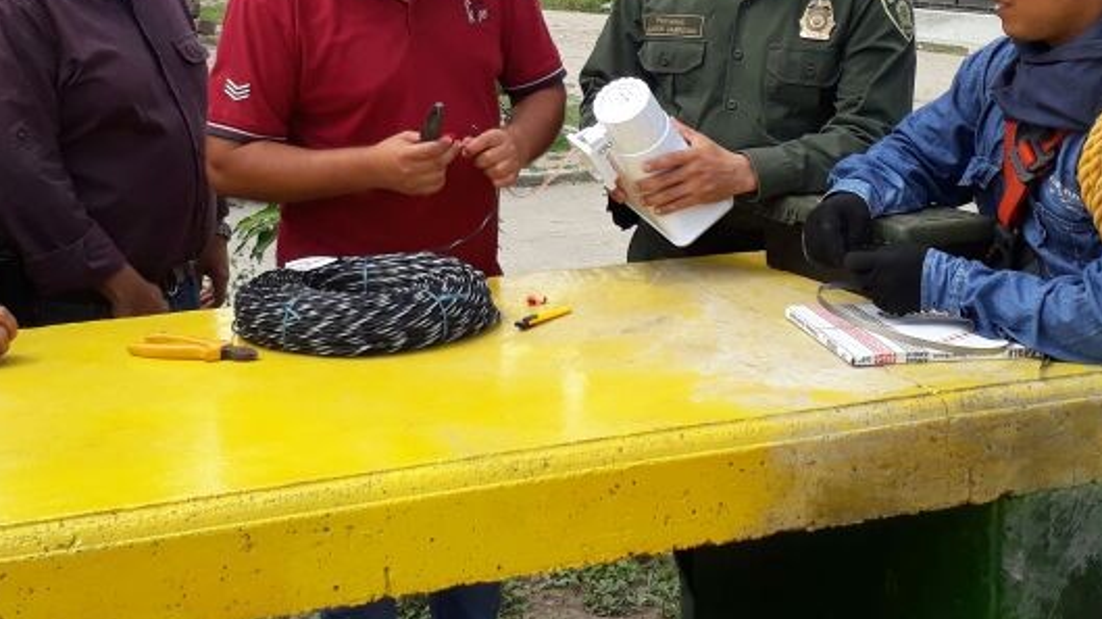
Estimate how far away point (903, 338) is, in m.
2.064
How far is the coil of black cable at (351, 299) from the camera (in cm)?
215.6
